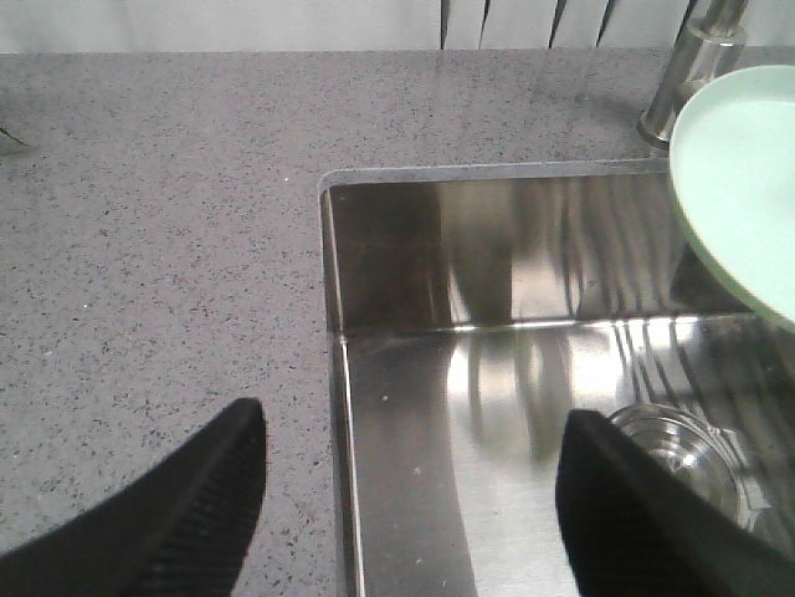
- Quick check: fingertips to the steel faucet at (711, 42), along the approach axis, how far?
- 0.354 m more.
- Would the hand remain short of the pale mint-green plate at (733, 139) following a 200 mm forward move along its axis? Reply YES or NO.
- YES.
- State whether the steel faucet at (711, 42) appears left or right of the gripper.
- Right, no doubt.
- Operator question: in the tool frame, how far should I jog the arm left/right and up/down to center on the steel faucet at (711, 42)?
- Move 0.237 m right and 0.060 m up.
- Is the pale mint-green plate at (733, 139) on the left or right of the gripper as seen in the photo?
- Confirmed: right.
